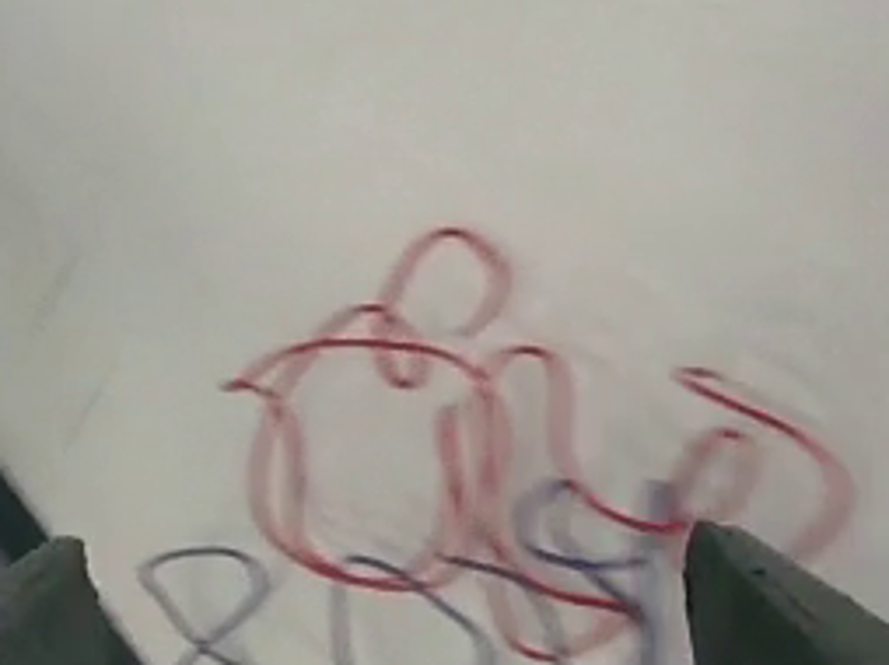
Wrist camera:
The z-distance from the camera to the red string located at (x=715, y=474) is 11.5 in.
